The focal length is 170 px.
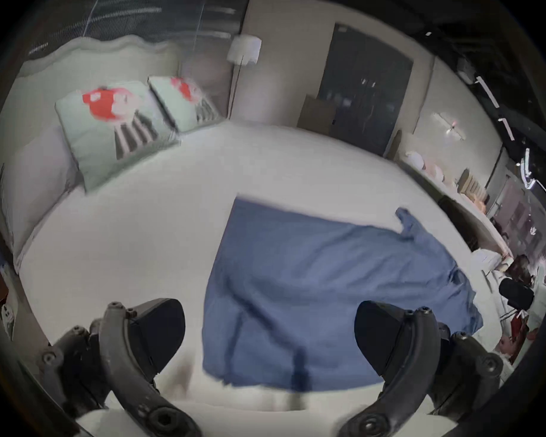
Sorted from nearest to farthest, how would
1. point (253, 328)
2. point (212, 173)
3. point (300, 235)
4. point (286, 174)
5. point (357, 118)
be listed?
point (253, 328), point (300, 235), point (212, 173), point (286, 174), point (357, 118)

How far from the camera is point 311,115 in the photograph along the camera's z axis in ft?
5.383

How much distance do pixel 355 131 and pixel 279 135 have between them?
2.226m

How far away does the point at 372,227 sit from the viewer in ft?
1.187

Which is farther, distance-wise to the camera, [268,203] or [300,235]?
[268,203]

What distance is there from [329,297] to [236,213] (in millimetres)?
218

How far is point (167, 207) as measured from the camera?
29.5cm

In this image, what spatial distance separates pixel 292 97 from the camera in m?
2.166

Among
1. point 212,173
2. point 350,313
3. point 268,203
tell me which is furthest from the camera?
point 212,173

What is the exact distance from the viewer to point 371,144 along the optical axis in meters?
2.484

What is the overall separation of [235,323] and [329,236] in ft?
0.737

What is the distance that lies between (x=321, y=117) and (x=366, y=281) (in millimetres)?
1889

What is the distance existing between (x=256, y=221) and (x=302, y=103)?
2667 mm

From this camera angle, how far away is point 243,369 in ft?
0.430

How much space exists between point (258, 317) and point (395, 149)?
329.5 cm

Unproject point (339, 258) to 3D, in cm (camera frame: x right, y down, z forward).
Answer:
(11.5, 6.8, 27.2)

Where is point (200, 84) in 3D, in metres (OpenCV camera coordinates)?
(-0.812, -1.524, 1.400)

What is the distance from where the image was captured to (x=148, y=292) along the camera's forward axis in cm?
16.8

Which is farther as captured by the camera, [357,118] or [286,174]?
[357,118]

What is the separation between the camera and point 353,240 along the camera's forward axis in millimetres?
311

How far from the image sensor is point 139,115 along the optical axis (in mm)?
379

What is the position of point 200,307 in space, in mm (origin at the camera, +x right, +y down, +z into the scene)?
(-89, 108, 175)
